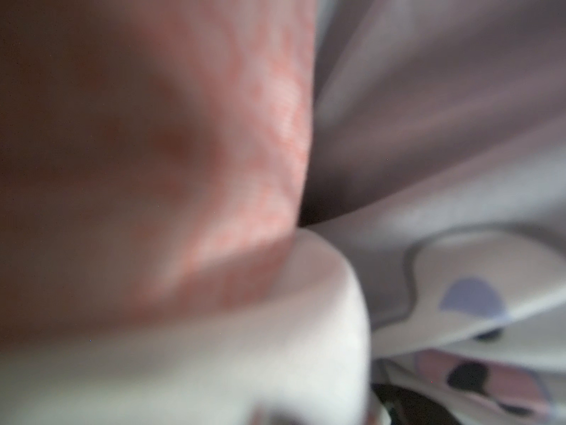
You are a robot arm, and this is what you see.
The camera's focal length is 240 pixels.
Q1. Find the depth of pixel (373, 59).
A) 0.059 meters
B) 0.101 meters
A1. A

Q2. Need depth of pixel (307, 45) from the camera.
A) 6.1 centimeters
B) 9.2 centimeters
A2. A

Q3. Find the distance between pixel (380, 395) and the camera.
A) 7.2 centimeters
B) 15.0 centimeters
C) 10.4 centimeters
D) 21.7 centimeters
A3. A

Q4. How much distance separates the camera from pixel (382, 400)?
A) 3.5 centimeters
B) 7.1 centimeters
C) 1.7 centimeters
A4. B

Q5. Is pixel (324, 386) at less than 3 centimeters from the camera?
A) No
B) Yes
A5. A

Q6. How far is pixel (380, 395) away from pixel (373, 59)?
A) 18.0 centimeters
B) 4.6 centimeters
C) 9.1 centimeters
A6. C

